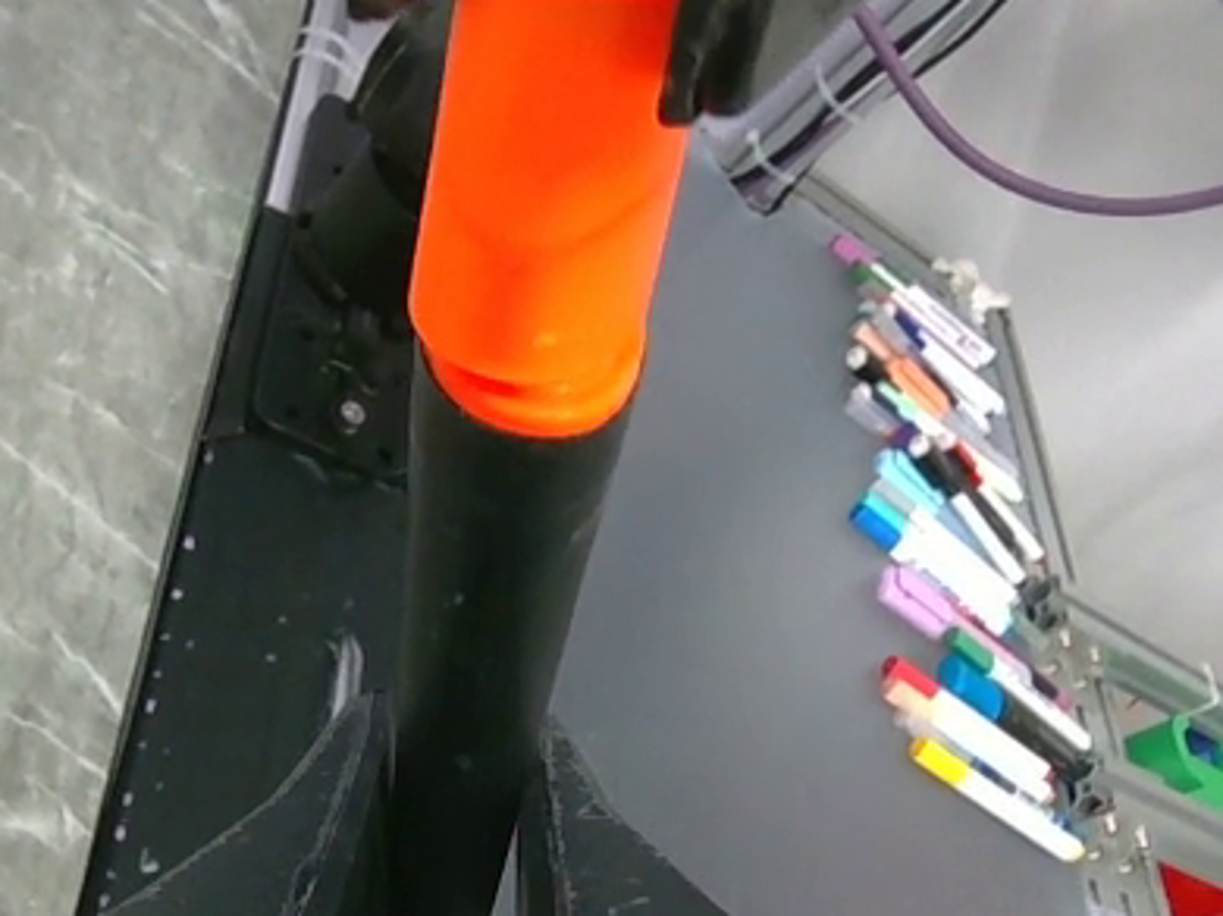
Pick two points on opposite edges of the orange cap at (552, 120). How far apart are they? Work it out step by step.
Actual size ~ 1.5 cm
Opposite edges: (440, 103), (685, 141)
Size in the image = sqrt((685 - 440)**2 + (141 - 103)**2) = 248 px
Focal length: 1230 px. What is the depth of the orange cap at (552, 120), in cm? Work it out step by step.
Distance = focal length * actual size / size in the image = 1230 * 1.5 / 248 = 7.4 cm
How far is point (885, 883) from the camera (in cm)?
54.9
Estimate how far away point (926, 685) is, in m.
0.620
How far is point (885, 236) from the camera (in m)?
0.889
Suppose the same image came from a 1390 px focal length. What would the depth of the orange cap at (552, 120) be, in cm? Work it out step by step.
Distance = focal length * actual size / size in the image = 1390 * 1.5 / 248 = 8.4 cm
